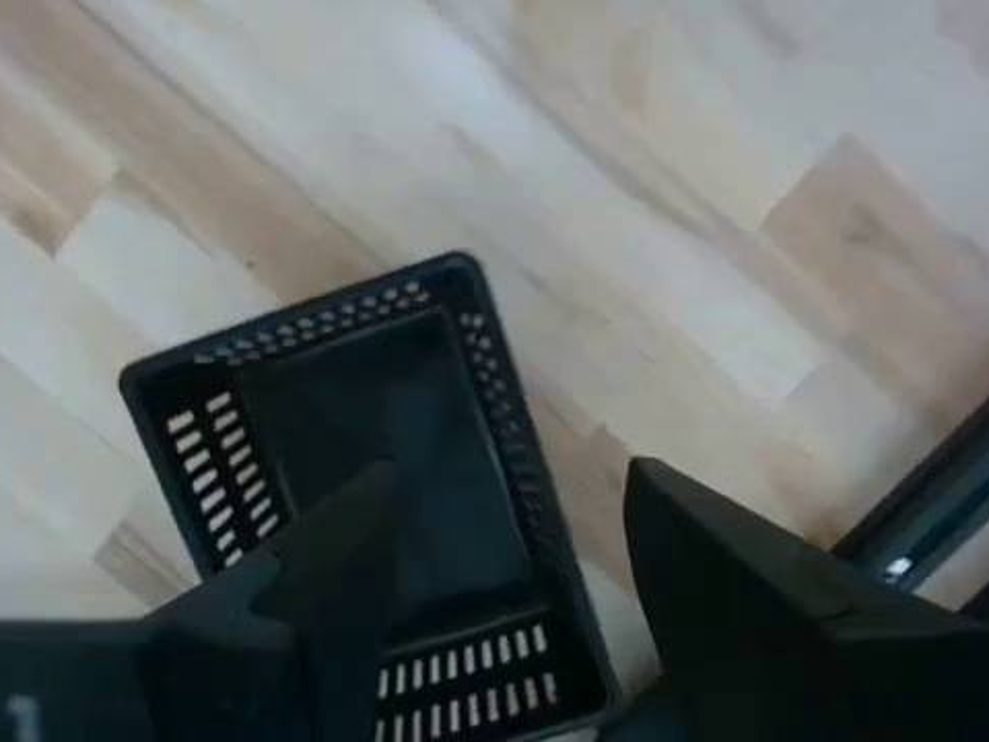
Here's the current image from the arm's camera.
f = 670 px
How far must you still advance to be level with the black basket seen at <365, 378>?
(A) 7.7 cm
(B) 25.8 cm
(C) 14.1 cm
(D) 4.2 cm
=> C
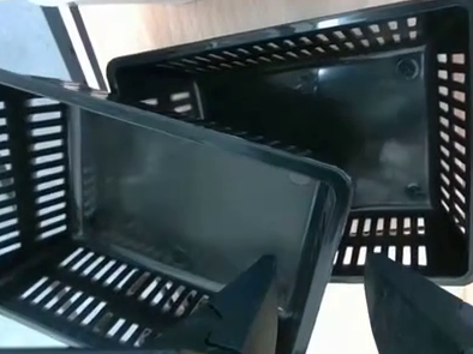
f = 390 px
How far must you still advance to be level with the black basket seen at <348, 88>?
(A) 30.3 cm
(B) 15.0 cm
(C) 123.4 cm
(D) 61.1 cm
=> B
